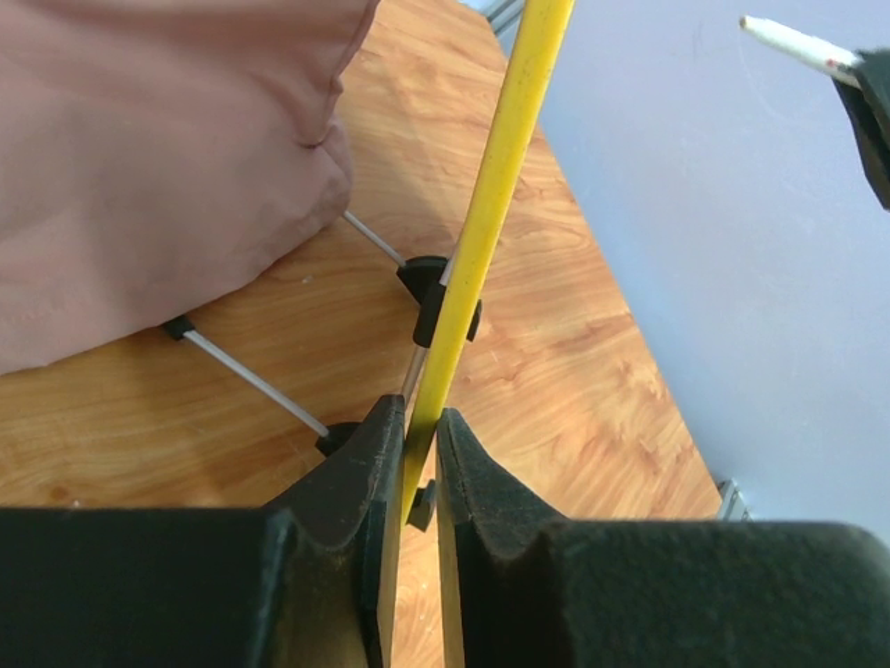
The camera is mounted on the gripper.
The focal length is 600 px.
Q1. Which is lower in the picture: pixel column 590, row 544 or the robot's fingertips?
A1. Pixel column 590, row 544

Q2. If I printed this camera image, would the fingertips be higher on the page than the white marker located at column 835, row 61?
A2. No

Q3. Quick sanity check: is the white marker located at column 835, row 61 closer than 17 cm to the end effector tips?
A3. No

